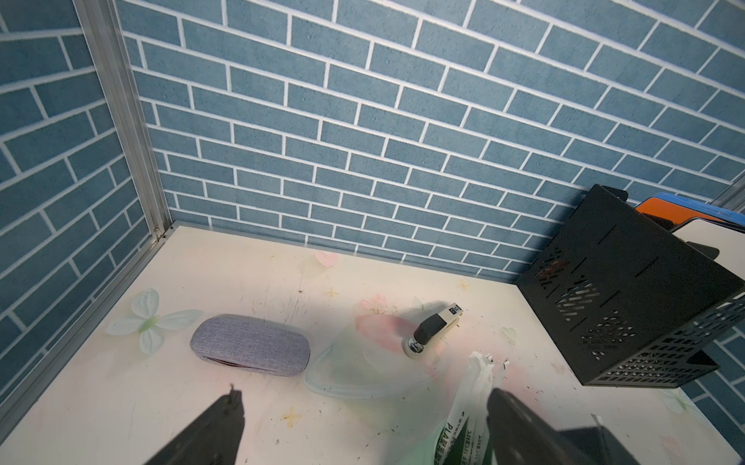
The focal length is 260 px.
what length is the grey fabric case seen at [244, 343] 16.0 cm
please estimate depth for the grey fabric case seen at [244, 343] 36.3 cm
